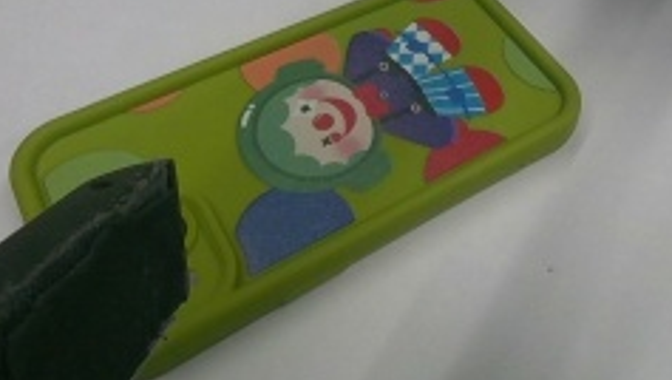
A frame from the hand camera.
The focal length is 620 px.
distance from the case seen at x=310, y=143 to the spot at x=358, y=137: 13 mm
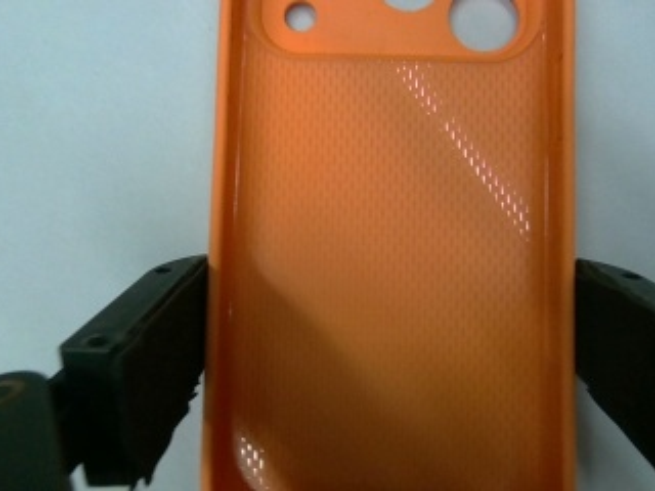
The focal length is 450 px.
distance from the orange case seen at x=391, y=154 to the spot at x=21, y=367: 96 mm
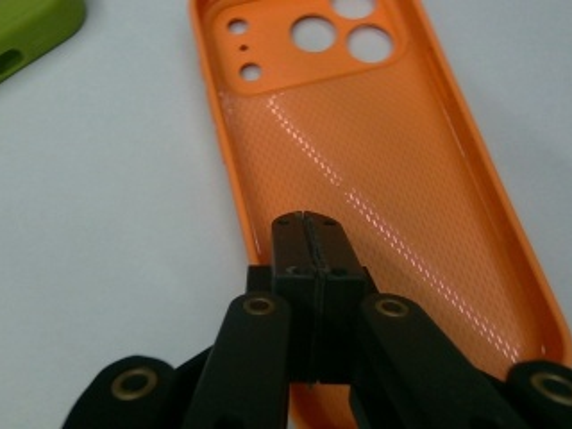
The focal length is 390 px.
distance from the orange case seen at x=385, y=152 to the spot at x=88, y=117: 101 mm
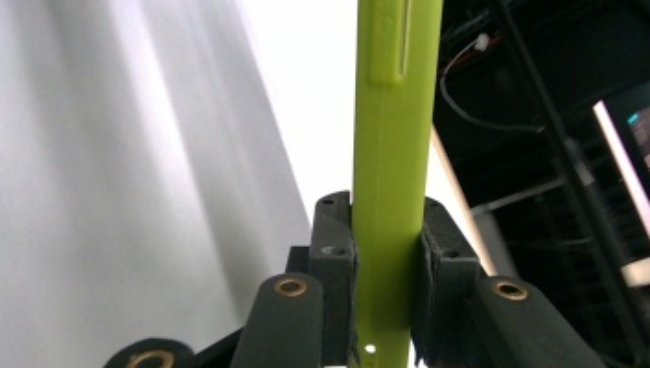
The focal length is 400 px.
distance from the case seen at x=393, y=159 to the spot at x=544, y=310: 37 mm
